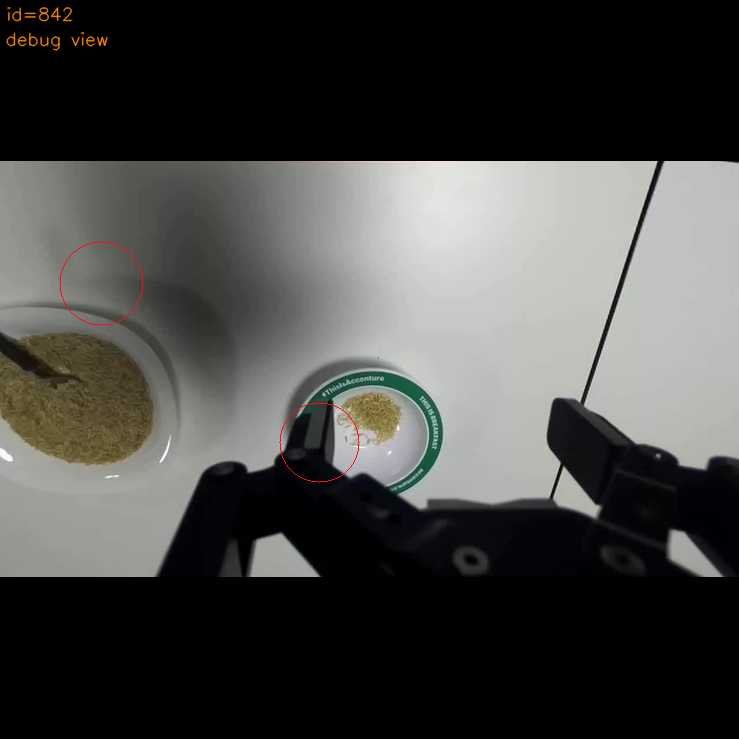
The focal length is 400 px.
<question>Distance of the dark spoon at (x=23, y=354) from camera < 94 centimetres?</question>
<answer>yes</answer>
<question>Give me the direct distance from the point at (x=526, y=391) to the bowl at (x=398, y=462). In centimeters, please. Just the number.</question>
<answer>17.9</answer>
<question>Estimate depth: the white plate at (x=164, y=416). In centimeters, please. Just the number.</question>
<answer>43.9</answer>
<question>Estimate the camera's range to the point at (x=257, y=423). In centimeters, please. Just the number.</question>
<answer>46.9</answer>
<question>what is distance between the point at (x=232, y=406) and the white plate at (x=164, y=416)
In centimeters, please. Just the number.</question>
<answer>7.2</answer>
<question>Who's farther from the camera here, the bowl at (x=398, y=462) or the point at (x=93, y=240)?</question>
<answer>bowl at (x=398, y=462)</answer>
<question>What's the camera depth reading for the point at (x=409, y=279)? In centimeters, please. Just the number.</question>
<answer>42.3</answer>
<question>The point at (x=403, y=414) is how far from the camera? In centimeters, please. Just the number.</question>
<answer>46.2</answer>
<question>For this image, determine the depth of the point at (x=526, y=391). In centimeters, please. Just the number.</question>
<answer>48.2</answer>
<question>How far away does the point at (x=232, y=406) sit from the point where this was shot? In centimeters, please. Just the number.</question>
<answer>45.8</answer>
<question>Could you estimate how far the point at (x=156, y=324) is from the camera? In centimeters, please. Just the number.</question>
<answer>41.7</answer>
